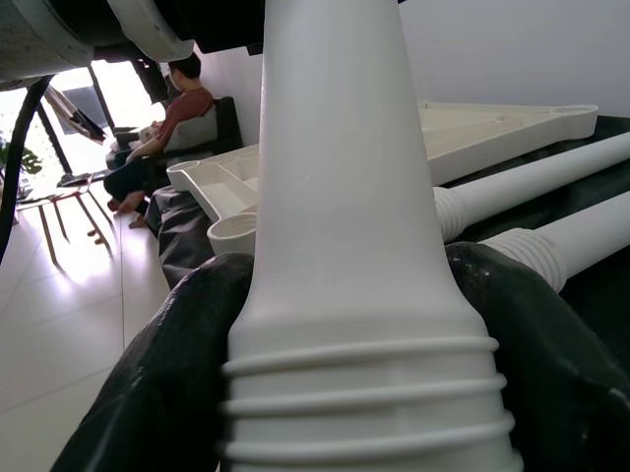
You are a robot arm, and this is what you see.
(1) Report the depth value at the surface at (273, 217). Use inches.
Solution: Roughly 2.8 inches.
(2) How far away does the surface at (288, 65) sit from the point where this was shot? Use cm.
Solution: Roughly 7.9 centimeters.
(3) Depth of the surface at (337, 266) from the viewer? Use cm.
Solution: Roughly 6.3 centimeters.
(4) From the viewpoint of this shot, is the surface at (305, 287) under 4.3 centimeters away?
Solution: No.
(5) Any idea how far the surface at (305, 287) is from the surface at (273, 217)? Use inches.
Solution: Roughly 0.6 inches.
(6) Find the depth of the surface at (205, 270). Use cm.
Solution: Roughly 7.3 centimeters.
